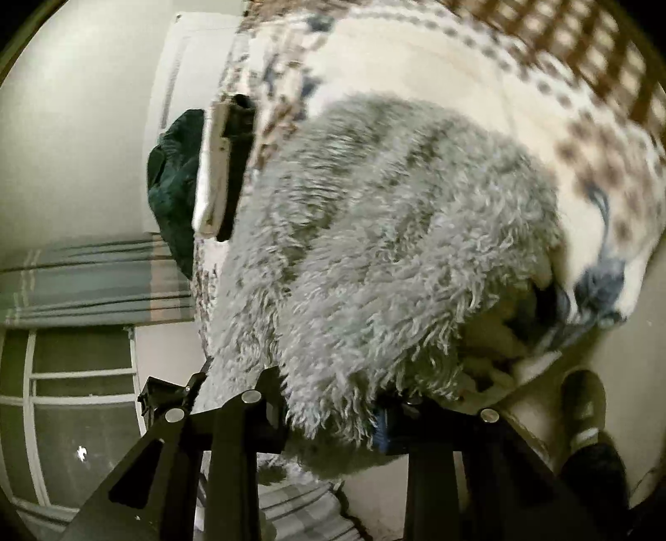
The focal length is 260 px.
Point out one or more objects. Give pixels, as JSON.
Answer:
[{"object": "window", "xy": [82, 395]}, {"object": "striped curtain", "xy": [95, 283]}]

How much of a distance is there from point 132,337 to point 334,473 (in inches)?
84.48

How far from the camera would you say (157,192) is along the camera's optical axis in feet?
3.755

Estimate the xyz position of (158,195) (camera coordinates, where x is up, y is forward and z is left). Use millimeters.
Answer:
(428, 1150, 960)

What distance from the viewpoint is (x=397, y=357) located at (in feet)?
0.278

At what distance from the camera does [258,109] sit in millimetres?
406

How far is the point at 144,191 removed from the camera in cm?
165.7

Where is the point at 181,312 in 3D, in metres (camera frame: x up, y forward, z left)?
(-0.306, 1.683, 1.135)

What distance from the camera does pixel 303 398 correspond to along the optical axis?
0.088 metres

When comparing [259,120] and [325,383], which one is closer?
[325,383]

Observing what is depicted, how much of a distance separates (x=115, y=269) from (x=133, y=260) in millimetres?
185

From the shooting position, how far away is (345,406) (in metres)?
0.084

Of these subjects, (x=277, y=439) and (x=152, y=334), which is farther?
(x=152, y=334)

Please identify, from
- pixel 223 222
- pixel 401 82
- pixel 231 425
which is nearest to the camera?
pixel 231 425

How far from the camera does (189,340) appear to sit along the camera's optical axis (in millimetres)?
1624

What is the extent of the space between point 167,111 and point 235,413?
202.8 centimetres

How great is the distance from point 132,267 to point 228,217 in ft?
5.613

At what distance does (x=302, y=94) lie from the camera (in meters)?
0.278
